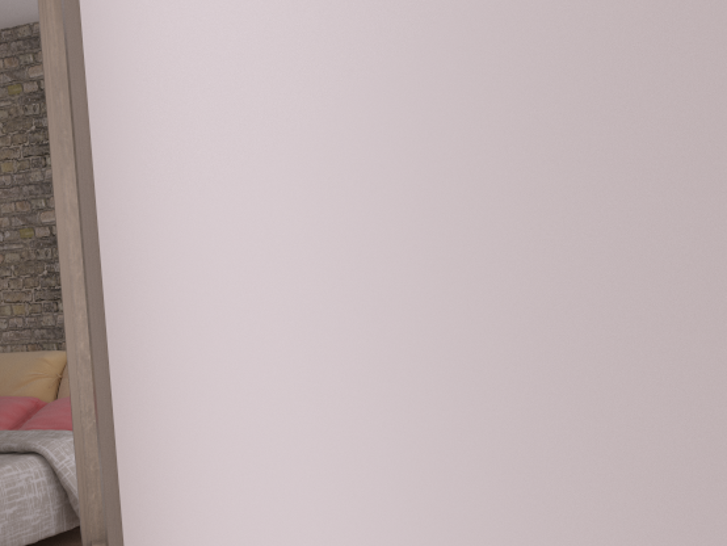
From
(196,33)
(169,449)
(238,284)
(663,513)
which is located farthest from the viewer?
(169,449)

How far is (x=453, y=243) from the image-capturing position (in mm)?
382

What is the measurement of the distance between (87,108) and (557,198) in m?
2.04

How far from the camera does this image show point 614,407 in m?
0.28

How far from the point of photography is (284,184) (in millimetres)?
620

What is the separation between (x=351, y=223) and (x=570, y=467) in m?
0.21

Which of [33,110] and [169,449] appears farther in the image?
[33,110]

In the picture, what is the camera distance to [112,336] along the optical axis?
2.08 meters

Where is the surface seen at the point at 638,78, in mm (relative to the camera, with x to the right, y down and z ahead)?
(61, -43, 263)

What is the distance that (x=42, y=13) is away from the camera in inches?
160

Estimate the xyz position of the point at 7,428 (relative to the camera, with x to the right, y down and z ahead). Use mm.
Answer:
(-2259, 986, 7282)

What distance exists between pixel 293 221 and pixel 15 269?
7.84 m

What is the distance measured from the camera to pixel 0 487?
19.0 feet

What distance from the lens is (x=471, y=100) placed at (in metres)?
0.36

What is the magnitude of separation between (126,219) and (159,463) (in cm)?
36

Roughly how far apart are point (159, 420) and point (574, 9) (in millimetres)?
1143

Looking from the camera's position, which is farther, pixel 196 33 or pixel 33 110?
pixel 33 110

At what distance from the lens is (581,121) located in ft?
0.95

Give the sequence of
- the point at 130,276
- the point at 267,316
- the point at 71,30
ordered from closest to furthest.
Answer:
1. the point at 267,316
2. the point at 130,276
3. the point at 71,30

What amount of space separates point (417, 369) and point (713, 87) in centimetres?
21

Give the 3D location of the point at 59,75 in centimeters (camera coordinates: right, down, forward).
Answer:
(-107, -70, 409)

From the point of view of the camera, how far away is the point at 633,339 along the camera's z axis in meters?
0.27

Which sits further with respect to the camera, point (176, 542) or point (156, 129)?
point (176, 542)
